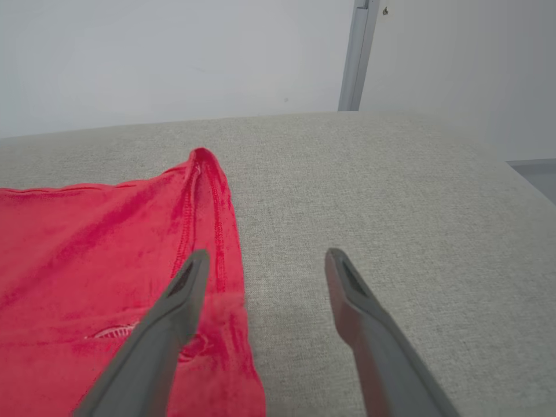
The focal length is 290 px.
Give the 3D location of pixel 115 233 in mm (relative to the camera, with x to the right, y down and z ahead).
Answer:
(-121, 18, 205)

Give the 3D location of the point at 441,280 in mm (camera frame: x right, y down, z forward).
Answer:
(106, 47, 192)

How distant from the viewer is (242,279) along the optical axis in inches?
7.16

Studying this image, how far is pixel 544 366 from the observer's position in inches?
6.21

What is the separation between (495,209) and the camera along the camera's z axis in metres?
0.25

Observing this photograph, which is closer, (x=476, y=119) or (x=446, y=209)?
(x=446, y=209)

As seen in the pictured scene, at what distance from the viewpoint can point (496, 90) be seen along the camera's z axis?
2.169 feet

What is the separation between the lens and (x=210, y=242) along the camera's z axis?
0.654 feet

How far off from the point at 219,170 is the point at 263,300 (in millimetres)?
124

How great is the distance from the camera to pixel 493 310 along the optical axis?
0.590ft

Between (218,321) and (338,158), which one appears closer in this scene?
(218,321)

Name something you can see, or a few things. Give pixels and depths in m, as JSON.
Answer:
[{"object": "pale wall", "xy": [121, 57], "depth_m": 0.452}]

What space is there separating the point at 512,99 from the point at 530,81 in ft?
0.16

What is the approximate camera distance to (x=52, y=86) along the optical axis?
1.499 ft

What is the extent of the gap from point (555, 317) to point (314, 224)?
0.524 feet

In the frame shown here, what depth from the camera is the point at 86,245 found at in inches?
7.69

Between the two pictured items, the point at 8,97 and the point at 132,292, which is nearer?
the point at 132,292

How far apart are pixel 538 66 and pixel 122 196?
0.85 m
